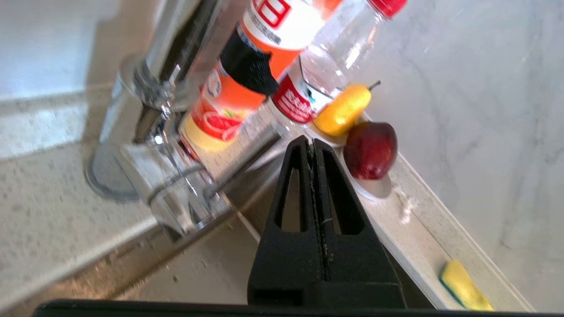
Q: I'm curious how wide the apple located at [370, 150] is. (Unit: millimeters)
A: 74
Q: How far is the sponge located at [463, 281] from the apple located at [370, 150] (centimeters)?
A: 23.2
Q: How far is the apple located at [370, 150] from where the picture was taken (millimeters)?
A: 390
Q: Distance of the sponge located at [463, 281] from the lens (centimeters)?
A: 39.9
